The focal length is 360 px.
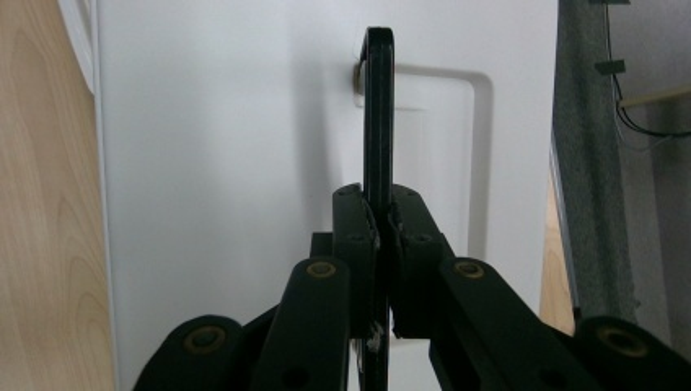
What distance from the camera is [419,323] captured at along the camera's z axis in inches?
3.12

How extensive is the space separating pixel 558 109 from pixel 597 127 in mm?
185

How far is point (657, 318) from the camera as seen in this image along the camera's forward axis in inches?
52.83

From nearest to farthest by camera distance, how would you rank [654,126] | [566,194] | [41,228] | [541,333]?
1. [541,333]
2. [41,228]
3. [566,194]
4. [654,126]

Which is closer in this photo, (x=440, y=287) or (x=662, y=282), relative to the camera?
(x=440, y=287)

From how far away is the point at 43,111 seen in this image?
265 mm

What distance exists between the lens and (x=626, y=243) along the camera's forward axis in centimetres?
129.1

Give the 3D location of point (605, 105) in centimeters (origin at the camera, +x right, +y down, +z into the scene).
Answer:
(92.8, -32.1, 125.2)

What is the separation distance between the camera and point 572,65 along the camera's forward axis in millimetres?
1207

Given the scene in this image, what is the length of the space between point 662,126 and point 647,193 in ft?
0.869

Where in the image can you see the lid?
(228, 163)

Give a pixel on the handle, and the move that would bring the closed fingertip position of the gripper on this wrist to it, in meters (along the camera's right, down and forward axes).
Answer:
(378,123), offset (0.000, -0.025, -0.020)

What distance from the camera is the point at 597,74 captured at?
48.84 inches

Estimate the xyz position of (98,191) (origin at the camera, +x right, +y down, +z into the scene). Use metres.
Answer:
(-0.193, -0.003, 0.276)

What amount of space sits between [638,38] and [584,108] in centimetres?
37.9

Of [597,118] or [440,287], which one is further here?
[597,118]

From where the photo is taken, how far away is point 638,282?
1.311 metres

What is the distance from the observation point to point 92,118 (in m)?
0.275

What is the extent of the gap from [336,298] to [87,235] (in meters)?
0.290
